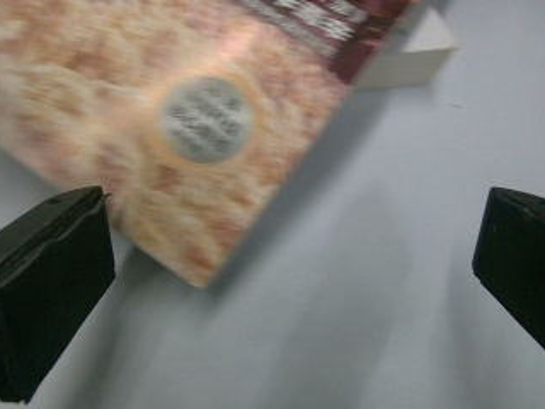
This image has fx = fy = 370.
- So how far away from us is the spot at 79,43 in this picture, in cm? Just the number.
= 9.8
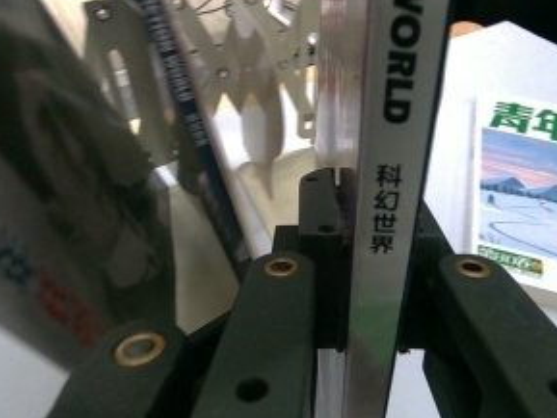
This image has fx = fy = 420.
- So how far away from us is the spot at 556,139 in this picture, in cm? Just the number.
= 39.2
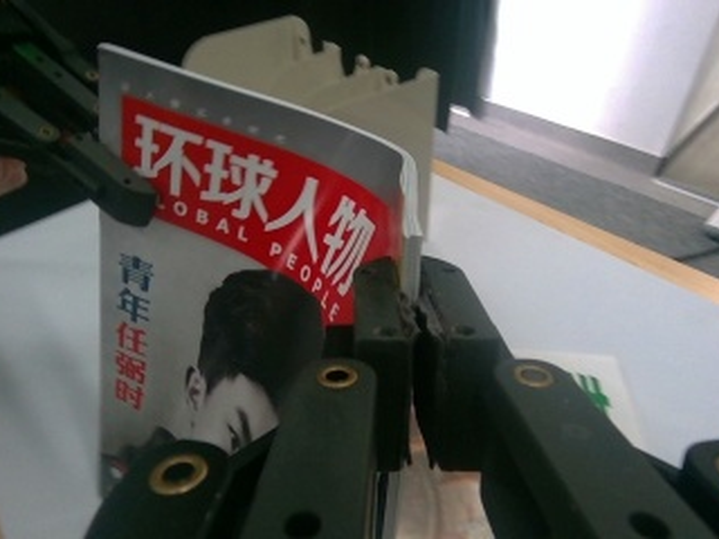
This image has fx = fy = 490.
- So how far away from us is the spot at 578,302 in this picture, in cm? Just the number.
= 42.3
